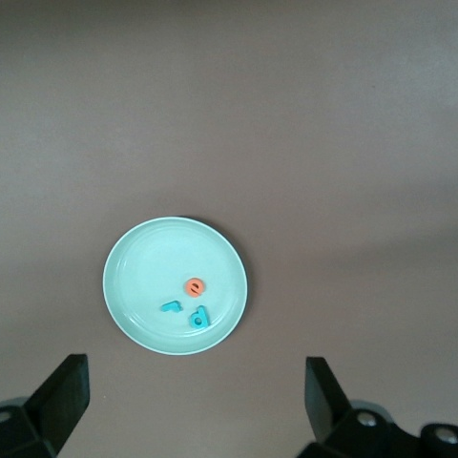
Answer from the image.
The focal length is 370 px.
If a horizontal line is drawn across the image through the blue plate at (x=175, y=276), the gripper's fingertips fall below it.
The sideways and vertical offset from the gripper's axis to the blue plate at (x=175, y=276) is 5.6 cm to the left and 4.6 cm down.
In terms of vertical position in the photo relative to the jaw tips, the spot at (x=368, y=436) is further down.
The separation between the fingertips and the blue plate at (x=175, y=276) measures 36.3 cm.
